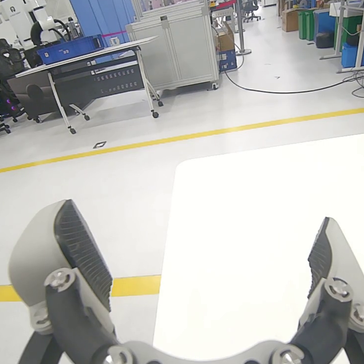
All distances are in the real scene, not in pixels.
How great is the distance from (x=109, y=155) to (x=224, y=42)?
7.590ft

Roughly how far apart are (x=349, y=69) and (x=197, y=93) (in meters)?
1.843

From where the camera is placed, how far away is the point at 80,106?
12.266 feet

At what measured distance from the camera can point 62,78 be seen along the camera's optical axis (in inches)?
112.63

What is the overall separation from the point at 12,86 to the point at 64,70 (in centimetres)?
117.4

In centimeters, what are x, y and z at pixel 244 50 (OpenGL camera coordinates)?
(107.9, 227.9, -421.5)

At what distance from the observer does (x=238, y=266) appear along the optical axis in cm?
30.4

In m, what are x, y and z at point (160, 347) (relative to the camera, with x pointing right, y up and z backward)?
(-0.026, -0.188, -0.250)

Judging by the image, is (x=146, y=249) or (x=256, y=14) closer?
(x=146, y=249)

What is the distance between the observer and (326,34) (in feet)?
12.112

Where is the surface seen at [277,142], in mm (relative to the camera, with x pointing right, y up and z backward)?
(754, 321, -1845)

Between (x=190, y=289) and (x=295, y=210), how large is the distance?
0.666 ft

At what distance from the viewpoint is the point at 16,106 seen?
4170 mm

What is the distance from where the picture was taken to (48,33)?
336.3 cm

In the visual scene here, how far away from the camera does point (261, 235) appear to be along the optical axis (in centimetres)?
33.2

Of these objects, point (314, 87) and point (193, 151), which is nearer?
point (193, 151)

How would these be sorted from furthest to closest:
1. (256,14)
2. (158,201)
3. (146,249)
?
(256,14), (158,201), (146,249)

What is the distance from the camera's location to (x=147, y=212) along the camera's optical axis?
156.7 centimetres

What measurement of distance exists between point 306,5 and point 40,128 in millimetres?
5814

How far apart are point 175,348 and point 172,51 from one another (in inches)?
127.21

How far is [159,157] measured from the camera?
6.824 ft

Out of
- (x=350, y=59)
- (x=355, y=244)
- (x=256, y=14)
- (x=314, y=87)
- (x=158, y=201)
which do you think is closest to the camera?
(x=355, y=244)

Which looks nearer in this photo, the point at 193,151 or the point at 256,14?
the point at 193,151
